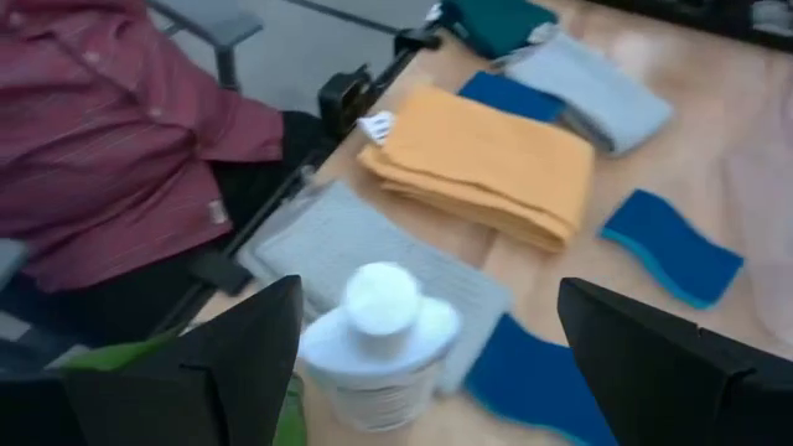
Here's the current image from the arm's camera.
Question: If we only count the gripper's forward direction, how far is the wavy blue sponge seen at x=692, y=265 from the fingertips in centimeters? Reply in plain English.
Answer: 21.9 centimeters in the pointing direction.

Question: What's the forward offset of the white bottle from the fingertips along the tool axis in centimeters? Reply in plain English.
Answer: Around 6.0 centimeters forward.

Question: what correction lines the end effector up with the white bottle? horizontal and vertical
Measure in centimeters. Reply in plain English.
Answer: Shift it 2.0 centimeters to the left and 8.2 centimeters down.

Question: how far left or right do the fingers have to go to be in line with the wavy blue sponge seen at x=692, y=265
Measure in centimeters. Reply in plain English.
Answer: That's 24.8 centimeters to the right.

